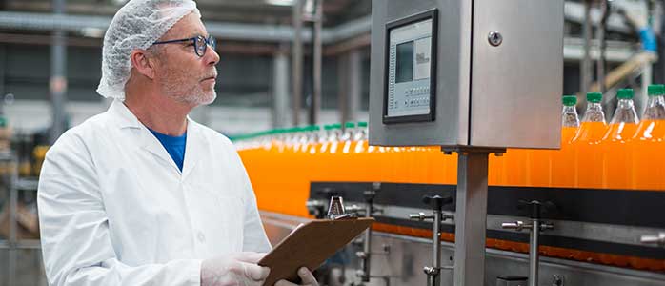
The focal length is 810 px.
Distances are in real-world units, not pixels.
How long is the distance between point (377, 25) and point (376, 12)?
0.03 meters

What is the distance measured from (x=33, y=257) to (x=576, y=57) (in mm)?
6414

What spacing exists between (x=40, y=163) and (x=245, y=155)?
6502mm

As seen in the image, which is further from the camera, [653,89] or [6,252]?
[6,252]

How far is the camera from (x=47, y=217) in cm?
180

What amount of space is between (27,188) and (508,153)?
8059 millimetres

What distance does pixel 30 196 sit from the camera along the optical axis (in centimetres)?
1051

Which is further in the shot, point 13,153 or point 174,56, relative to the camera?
point 13,153

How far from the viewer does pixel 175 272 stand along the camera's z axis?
174cm

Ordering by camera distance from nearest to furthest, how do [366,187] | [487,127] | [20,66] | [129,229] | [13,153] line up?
[487,127] < [129,229] < [366,187] < [13,153] < [20,66]

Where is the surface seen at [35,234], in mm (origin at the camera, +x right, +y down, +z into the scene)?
(-3598, 1103, 9766)

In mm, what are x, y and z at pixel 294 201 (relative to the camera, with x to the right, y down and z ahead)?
(-159, 247, 3400)

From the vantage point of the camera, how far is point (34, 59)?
41.3 feet

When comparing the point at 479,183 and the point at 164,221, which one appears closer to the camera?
the point at 479,183

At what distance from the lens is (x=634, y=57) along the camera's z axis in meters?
7.65

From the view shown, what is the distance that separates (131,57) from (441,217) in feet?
2.83

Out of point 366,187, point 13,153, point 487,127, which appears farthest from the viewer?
point 13,153

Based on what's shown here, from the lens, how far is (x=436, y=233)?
5.82 feet

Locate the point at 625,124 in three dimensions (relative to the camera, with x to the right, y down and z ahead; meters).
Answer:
(0.59, -0.04, 1.63)

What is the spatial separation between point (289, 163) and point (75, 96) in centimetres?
1058

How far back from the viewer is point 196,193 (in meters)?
2.00

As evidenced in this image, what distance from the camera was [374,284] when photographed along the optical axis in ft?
7.93

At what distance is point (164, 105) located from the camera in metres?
2.00
